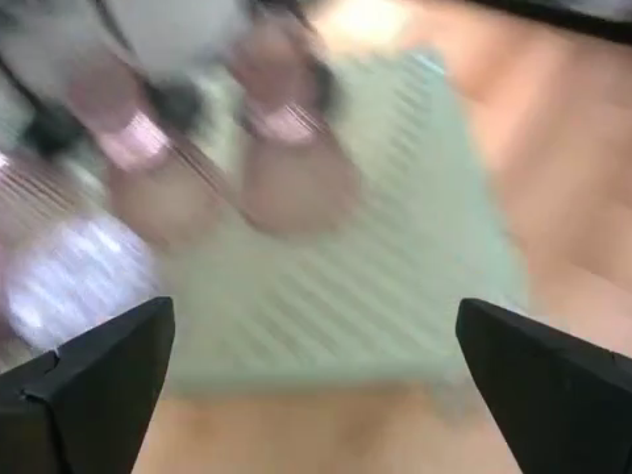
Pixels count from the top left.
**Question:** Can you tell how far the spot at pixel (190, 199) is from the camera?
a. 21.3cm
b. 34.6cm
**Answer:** a.

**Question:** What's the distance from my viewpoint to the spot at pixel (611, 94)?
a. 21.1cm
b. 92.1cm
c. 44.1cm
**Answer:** c.

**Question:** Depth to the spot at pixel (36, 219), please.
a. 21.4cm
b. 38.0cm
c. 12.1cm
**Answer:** a.

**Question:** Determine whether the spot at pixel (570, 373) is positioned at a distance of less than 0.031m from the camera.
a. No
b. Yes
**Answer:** a.

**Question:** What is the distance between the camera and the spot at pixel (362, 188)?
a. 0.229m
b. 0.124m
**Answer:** a.

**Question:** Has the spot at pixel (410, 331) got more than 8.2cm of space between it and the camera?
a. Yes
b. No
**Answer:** a.

